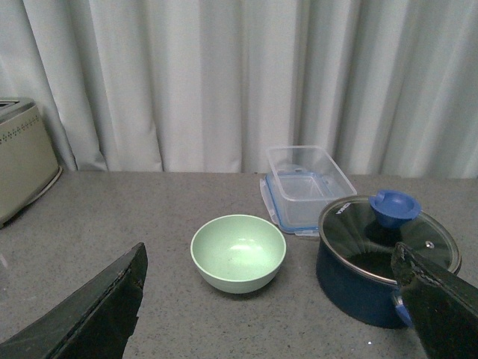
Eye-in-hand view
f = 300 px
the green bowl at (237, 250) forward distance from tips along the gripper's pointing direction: 28.7 cm
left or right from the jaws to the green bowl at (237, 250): left
